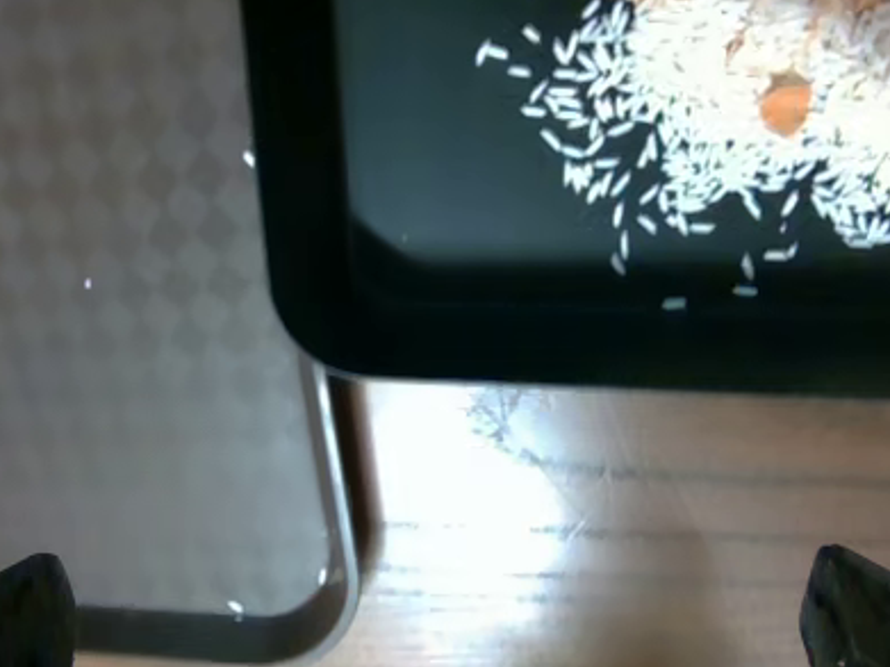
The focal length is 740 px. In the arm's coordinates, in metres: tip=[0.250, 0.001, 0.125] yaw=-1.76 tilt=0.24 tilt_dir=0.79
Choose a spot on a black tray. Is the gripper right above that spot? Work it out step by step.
Black tray: at (442, 276)
Where the gripper would land: (511, 348)
Gap right in the image ≈ -0.023 m
Gap up in the image ≈ 0.015 m
Image right, in the arm's axes = (cos(yaw), sin(yaw)) = (cos(-1.76), sin(-1.76)) = (-0.188, -0.982)
Image up, in the arm's axes = (-sin(yaw), cos(yaw)) = (0.982, -0.188)
Move = gap right × image right + gap up × image up = -0.023 × (-0.188, -0.982) + 0.015 × (0.982, -0.188) = (0.019, 0.020) m
New position = tip + move = (0.250, 0.001) + (0.019, 0.020) = (0.269, 0.021) m
Length of the move = √(0.019² + 0.020²) = 0.028 m
Lined up (within 0.02 m)? 0.028 ≥ 0.02, so no
